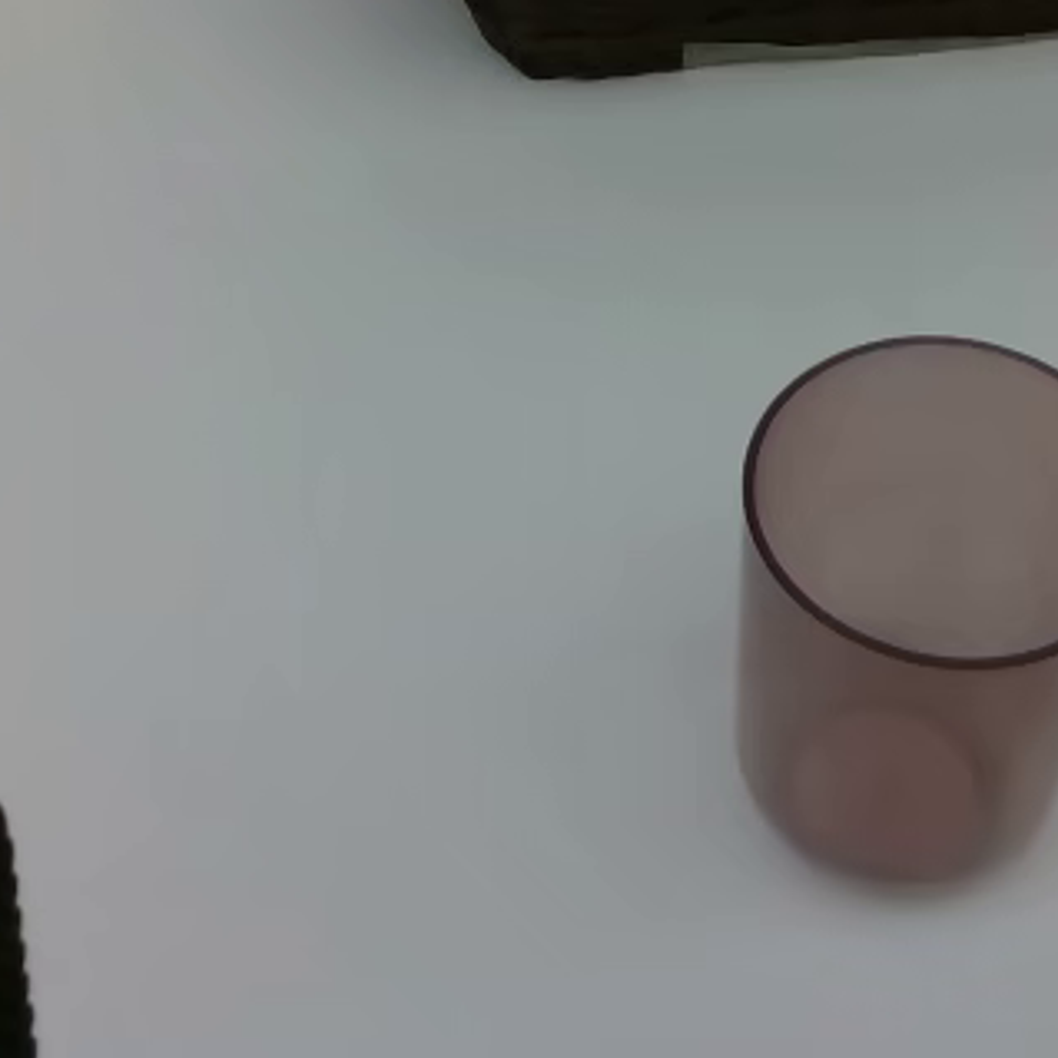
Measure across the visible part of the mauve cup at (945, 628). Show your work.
Physical size ≈ 10.5 cm
Edges: (937, 888), (955, 338)
Size in the image = √((955 − 937)² + (888 − 338)²) = 550 px
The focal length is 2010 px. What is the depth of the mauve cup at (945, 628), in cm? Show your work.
Depth = focal length × physical size / size in the image = 2010 × 10.5 / 550 = 38.4 cm
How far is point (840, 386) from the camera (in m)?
0.360
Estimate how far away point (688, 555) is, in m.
0.441
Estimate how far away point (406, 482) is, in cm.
45.4
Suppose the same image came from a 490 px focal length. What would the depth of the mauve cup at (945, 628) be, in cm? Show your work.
Depth = focal length × physical size / size in the image = 490 × 10.5 / 550 = 9.4 cm
